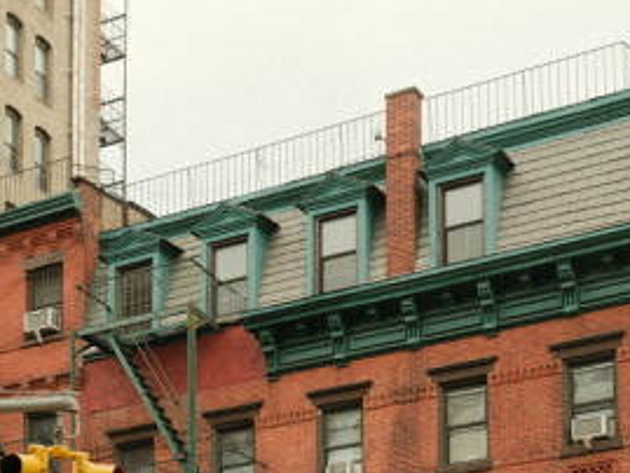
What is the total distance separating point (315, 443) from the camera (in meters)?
41.6

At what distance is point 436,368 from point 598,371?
10.6 feet

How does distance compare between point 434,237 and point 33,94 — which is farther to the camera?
point 33,94

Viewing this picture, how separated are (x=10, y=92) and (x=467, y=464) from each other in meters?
40.4

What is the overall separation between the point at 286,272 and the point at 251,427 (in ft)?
11.0

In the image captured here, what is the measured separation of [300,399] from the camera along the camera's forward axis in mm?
42079

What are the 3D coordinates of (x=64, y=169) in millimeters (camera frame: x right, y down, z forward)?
(-9560, -2574, 77726)

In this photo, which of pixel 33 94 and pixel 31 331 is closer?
pixel 31 331

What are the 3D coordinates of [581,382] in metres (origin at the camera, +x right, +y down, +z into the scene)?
(5.04, 2.78, 39.17)

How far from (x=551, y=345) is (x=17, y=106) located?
40945mm

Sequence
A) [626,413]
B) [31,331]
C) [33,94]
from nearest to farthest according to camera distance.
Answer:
[626,413] → [31,331] → [33,94]

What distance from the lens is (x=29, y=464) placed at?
19.2m

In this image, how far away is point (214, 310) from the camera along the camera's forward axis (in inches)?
1722

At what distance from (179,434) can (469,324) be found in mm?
6974

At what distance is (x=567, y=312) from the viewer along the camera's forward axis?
3903 centimetres

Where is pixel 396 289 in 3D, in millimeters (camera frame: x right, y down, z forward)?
(1606, 1042, 40482)

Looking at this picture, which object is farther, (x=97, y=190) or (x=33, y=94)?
(x=33, y=94)

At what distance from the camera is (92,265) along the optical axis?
150ft

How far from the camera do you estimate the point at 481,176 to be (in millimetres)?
41027

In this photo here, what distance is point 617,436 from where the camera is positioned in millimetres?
38226

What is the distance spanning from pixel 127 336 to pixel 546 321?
9.45 meters

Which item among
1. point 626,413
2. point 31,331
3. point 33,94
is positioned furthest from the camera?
point 33,94

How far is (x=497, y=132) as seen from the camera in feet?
137
